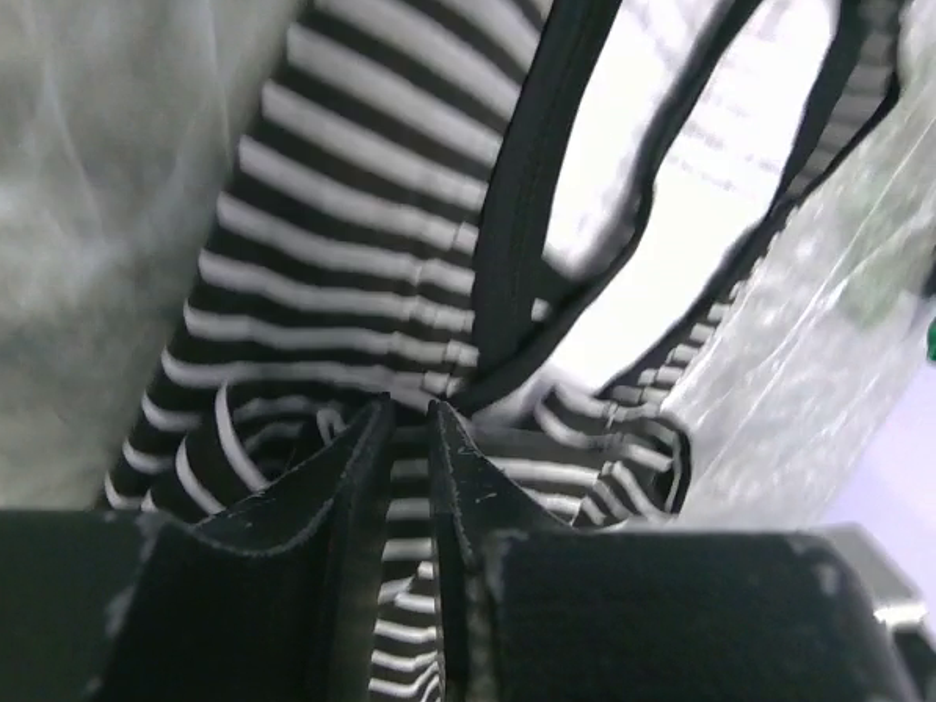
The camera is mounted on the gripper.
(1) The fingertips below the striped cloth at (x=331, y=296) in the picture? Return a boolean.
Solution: true
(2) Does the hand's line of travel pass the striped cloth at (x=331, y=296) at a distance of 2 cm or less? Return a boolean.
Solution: false
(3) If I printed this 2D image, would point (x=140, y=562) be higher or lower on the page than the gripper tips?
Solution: lower
